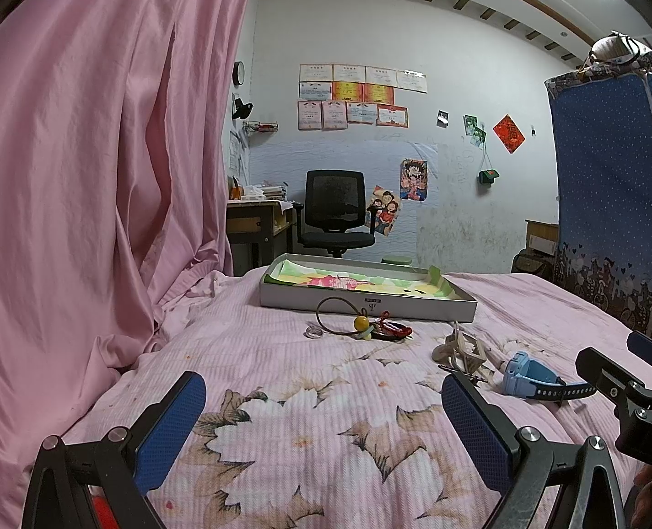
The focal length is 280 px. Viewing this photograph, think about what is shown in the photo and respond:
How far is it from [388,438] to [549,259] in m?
1.80

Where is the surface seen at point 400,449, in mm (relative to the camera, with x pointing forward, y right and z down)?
(142, 46, 113)

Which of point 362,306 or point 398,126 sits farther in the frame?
point 398,126

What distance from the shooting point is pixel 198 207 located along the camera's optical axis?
0.95 m

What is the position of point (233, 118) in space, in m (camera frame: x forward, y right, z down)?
(1.726, -0.640, -1.044)

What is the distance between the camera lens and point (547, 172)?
228.6cm

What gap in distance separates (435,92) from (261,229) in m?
2.20

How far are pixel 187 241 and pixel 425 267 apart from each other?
2.08 m

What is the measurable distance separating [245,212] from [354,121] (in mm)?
1563

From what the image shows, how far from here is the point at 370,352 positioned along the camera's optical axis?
269 mm

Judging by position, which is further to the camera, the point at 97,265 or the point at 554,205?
the point at 554,205

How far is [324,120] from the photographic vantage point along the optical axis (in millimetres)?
2199

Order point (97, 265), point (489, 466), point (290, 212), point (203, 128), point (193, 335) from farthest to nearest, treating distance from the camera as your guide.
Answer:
point (290, 212) → point (203, 128) → point (97, 265) → point (193, 335) → point (489, 466)

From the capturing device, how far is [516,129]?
2.21 metres

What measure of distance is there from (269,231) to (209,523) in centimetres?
116.3

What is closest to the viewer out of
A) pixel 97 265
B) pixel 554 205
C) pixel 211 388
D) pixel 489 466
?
pixel 489 466

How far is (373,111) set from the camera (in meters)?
2.19

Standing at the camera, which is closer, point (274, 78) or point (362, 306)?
point (362, 306)

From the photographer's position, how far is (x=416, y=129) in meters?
2.23

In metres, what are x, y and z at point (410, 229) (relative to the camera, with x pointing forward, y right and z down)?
(2.394, 0.740, -0.318)

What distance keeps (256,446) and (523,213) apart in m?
3.12

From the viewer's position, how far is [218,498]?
11.4 cm

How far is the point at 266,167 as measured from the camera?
225.4 cm
